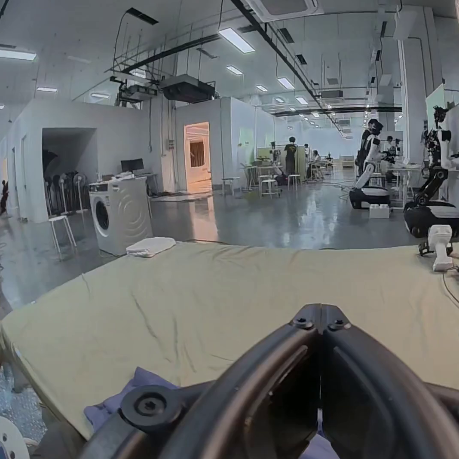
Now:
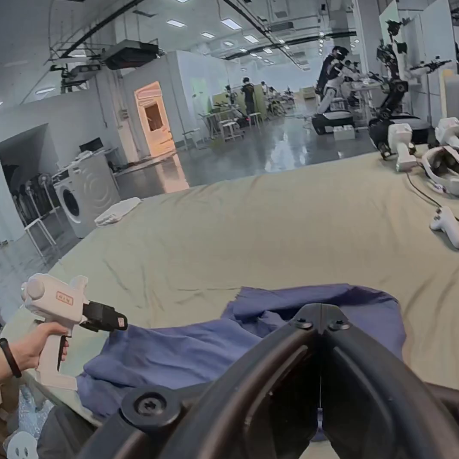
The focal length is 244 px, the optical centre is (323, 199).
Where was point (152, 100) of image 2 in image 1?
[199, 138]
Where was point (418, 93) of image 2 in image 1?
[456, 179]
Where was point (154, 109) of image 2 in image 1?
[199, 147]
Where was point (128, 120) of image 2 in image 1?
[173, 151]
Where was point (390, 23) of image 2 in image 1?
[437, 109]
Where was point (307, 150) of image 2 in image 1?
[338, 219]
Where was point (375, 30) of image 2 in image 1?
[421, 111]
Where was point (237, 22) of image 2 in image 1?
[291, 81]
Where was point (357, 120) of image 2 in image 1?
[393, 199]
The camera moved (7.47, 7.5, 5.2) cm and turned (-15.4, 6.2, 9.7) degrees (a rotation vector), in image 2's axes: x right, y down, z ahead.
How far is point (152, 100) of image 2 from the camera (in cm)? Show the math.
Match in image 1: (199, 138)
Lens distortion: too large to triangulate
Depth by eye: about 579.9 cm
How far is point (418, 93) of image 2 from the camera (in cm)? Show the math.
Match in image 1: (456, 179)
Lens distortion: too large to triangulate
Depth by eye: about 356.9 cm
